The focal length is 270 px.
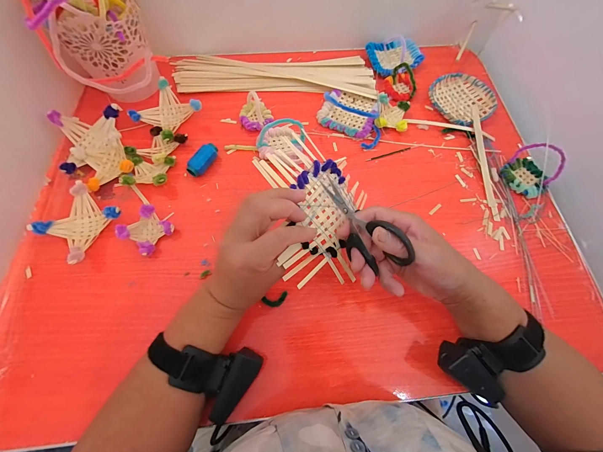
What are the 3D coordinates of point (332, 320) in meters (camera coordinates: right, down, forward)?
(0.039, 0.119, 0.342)

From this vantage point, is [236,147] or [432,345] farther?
[236,147]

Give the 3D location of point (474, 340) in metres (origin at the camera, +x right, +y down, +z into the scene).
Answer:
(0.184, 0.122, 0.289)

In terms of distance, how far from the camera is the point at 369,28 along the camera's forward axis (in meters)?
0.590

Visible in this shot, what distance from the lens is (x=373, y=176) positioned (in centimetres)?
42.7

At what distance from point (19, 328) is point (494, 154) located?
0.701 metres

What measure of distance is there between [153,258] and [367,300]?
0.948ft

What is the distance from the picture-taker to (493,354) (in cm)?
27.9

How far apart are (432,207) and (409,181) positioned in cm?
5.4

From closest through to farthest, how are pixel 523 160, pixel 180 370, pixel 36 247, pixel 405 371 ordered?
pixel 180 370 < pixel 405 371 < pixel 36 247 < pixel 523 160

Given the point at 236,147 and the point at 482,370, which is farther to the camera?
the point at 236,147

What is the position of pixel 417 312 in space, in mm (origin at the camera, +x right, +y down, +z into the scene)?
(147, 111, 348)

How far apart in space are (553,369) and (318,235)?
0.851 feet

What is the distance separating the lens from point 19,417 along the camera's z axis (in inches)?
11.69

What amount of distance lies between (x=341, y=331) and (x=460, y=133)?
1.272ft

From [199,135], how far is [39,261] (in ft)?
0.924

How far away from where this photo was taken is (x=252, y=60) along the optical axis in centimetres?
51.7

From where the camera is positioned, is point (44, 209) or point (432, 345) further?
point (44, 209)

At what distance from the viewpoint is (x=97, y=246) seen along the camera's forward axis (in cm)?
37.8

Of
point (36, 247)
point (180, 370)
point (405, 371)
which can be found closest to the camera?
point (180, 370)

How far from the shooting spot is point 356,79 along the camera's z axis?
497mm

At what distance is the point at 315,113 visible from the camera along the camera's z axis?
466 millimetres

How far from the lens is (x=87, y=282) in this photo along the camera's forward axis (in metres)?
0.362
